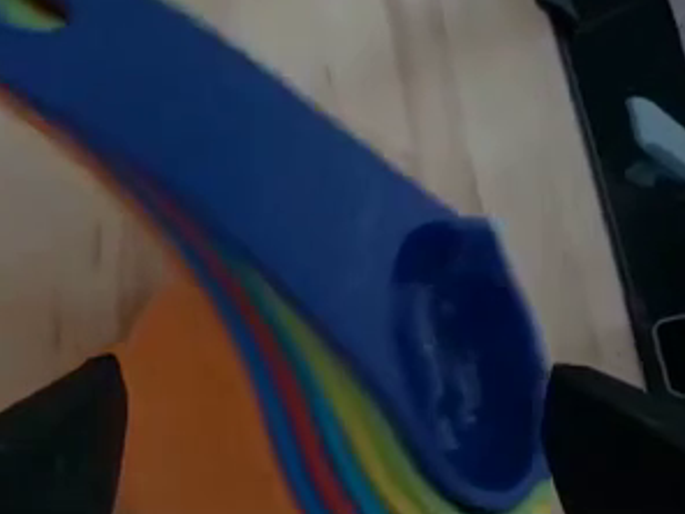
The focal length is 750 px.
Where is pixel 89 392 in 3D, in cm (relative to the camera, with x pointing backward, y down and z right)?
(-8.7, 1.6, -3.0)

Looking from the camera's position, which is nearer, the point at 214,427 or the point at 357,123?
the point at 214,427

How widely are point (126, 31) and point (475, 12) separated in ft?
1.087

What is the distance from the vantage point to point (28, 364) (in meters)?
0.145

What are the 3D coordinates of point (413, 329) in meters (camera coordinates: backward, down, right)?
(-0.141, 0.014, 0.013)

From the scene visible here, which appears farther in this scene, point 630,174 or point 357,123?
point 630,174

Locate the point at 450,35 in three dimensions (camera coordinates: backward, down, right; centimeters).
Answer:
(-36.9, -10.7, 5.1)

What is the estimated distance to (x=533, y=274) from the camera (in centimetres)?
35.3

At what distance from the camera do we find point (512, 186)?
0.369 metres

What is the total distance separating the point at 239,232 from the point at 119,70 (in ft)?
0.092

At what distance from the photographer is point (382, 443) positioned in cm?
11.5

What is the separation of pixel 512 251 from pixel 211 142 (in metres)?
0.255

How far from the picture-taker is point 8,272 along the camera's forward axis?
149mm

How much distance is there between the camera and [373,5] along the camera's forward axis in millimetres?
317

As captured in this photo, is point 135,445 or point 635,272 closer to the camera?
point 135,445

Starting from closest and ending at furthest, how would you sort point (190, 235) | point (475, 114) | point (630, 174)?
point (190, 235) → point (475, 114) → point (630, 174)

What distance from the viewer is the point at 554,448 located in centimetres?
10.6

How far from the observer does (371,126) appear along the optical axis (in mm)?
282

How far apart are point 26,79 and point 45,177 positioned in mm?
76

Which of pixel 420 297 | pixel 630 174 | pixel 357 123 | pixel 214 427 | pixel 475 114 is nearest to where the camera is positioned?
pixel 214 427

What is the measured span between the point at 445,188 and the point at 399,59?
5.8cm

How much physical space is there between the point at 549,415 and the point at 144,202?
0.064m

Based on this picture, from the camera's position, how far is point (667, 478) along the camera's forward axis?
8.1cm
